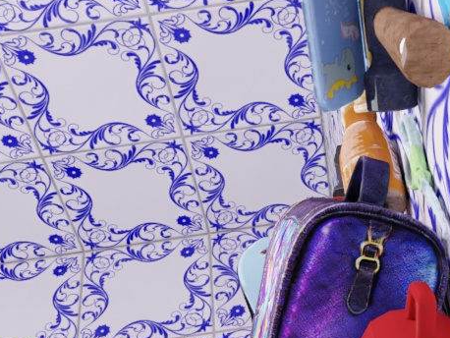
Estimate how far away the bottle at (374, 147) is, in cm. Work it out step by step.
Edge pixels: (346, 106), (405, 212)
True size: about 12.4 cm
Apparent size = sqrt((405 - 346)^2 + (212 - 106)^2) = 121 px
Focal length: about 900 px
Depth = focal length * true size / apparent size = 900 * 12.4 / 121 = 92.2 cm
